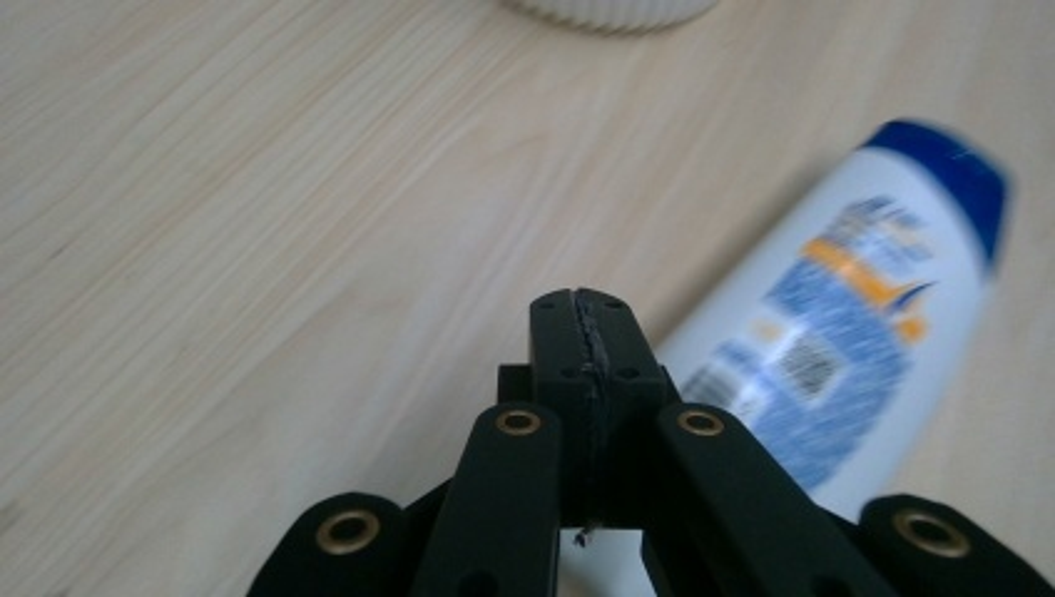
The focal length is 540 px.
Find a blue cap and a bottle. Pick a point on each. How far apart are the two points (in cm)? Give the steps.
Blue cap: at (954, 162), depth ~ 15.6 cm
Bottle: at (819, 347), depth ~ 13.8 cm
Offset in the image plane ~ 7.1 cm
Depth offset = 15.6 - 13.8 = 1.8 cm
Distance = sqrt(offset in the image plane**2 + depth offset**2) = sqrt(7.1**2 + 1.8**2) = 7.3 cm
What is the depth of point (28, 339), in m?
0.161
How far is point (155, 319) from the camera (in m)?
0.165
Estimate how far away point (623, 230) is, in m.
0.183
